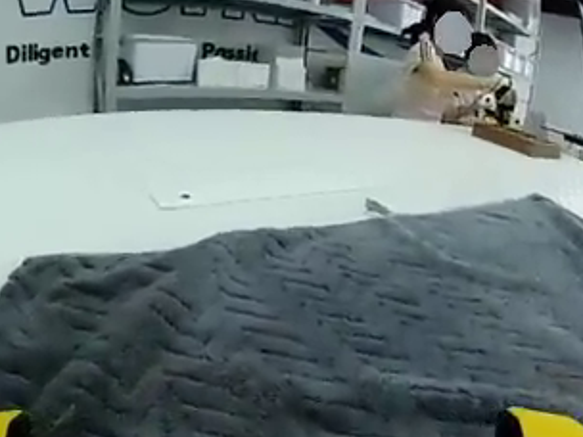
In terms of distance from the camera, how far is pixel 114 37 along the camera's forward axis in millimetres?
1679

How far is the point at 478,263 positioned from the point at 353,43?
2.425 m

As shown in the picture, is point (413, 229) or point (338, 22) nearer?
point (413, 229)

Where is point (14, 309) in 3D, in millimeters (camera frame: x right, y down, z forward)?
(-151, 49, 181)

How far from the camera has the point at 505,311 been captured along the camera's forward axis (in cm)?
25.4

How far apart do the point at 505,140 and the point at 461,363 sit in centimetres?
127.3

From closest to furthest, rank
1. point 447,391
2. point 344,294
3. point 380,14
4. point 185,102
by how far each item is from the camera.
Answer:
point 447,391 < point 344,294 < point 185,102 < point 380,14

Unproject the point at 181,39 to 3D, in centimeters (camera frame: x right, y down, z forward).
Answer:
(-60.8, -102.9, 209.4)

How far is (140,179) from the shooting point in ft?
1.404

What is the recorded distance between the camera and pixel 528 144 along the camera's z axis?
46.03 inches

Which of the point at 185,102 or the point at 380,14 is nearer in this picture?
the point at 185,102

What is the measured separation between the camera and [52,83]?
81.79 inches

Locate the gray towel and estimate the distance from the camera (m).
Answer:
(348, 338), 0.210 m

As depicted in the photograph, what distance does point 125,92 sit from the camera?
1.930 m

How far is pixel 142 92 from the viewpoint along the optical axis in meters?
1.984

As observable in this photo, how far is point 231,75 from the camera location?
2.284 m

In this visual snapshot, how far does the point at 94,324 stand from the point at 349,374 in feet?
0.429

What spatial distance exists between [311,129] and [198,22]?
6.840 feet
